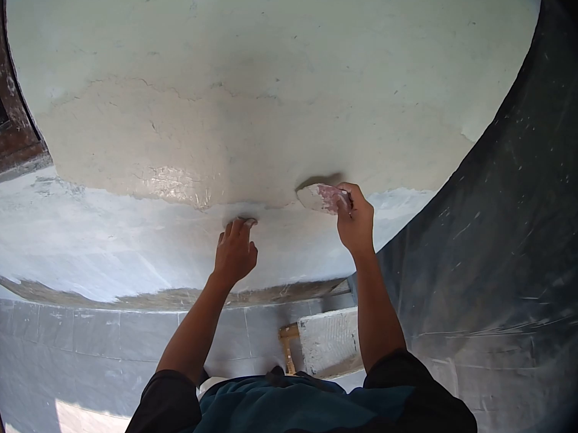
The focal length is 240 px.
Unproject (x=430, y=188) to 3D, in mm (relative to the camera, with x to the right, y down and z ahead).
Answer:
(391, -79, 558)

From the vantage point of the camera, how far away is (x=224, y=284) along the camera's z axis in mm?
420

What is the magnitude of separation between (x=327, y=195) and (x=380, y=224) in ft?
1.047

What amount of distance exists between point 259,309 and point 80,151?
4.167 feet

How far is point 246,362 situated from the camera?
109.8 cm

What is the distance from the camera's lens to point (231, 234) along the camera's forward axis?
1.587 ft

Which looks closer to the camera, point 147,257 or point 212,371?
point 147,257

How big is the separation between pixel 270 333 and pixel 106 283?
3.032ft

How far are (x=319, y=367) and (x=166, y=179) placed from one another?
2.746 feet

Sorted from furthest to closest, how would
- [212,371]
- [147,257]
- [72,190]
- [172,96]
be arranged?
1. [212,371]
2. [147,257]
3. [72,190]
4. [172,96]

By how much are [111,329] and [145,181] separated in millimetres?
1314

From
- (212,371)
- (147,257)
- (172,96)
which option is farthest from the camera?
(212,371)

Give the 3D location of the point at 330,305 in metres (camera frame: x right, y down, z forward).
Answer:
(0.274, 0.566, 1.413)

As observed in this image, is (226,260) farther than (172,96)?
Yes

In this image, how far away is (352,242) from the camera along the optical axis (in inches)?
15.58

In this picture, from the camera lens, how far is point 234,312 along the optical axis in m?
1.268

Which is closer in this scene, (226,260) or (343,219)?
(343,219)

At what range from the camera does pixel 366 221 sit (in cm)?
39.1

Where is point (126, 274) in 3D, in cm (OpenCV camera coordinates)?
(-56.3, 20.3, 65.8)

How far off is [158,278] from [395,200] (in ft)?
2.639

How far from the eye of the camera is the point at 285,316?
1.324 metres

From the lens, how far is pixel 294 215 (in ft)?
1.737

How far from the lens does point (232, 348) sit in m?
1.142
